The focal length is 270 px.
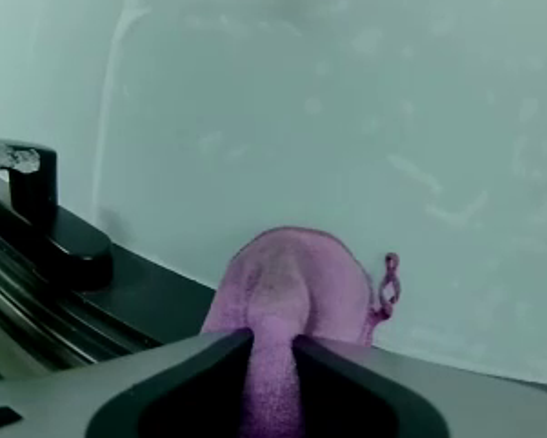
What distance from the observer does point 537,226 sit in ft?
0.36

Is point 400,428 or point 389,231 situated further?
point 389,231

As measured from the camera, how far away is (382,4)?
0.337 feet

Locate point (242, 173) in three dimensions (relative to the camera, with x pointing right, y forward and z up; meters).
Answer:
(-0.016, 0.140, 0.023)

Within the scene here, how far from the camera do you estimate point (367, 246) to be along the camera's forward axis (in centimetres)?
13.5

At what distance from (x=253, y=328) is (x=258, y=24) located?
140 millimetres

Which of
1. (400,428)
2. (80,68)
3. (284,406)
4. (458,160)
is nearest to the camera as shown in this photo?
(400,428)

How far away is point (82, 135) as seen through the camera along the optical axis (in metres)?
0.16

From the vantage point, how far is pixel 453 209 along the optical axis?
12.1cm

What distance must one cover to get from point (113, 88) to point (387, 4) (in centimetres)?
15.9

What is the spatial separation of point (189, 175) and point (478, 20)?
0.17 m

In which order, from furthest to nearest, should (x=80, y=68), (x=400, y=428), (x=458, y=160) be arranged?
(x=80, y=68) > (x=458, y=160) > (x=400, y=428)

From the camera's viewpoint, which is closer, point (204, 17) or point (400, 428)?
point (400, 428)

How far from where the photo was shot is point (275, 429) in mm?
89

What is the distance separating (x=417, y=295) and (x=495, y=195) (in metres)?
0.07

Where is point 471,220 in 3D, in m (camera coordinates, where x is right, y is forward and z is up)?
(0.100, 0.120, -0.002)

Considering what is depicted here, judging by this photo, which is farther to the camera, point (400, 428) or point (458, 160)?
point (458, 160)

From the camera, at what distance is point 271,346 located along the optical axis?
0.10m

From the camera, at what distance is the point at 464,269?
127 mm

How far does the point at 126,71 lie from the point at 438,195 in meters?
0.19

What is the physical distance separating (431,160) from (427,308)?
0.08 m

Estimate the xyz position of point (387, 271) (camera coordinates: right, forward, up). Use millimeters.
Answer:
(59, 136, -28)

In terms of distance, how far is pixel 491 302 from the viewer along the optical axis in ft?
0.42
